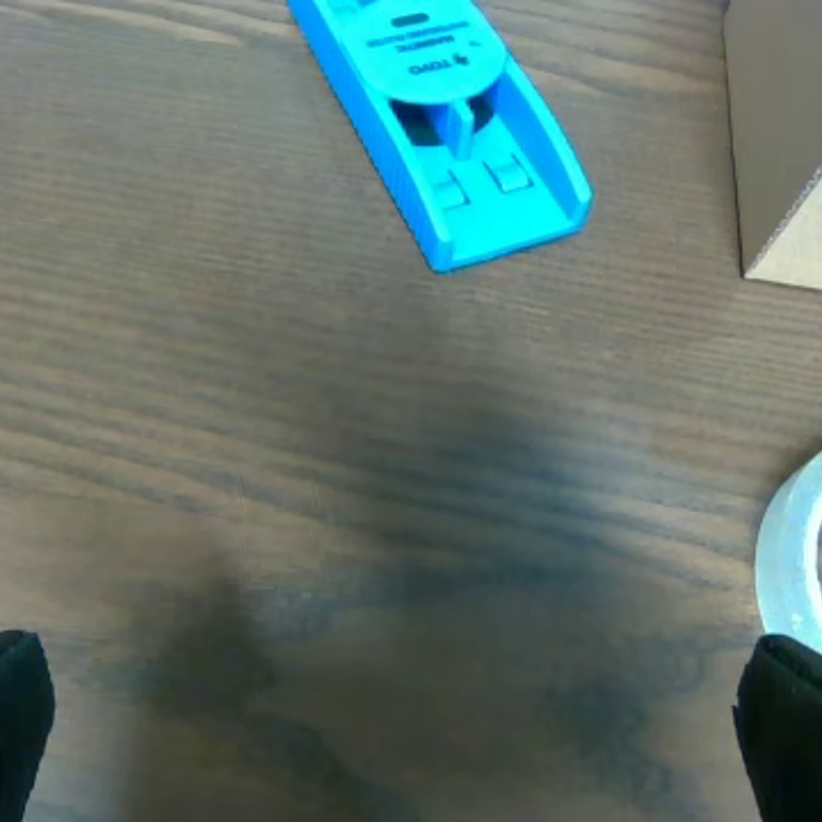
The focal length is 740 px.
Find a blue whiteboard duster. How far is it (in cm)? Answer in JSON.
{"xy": [466, 147], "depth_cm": 23.5}
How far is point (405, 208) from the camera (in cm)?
22.6
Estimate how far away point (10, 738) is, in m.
0.092
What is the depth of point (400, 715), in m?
0.166
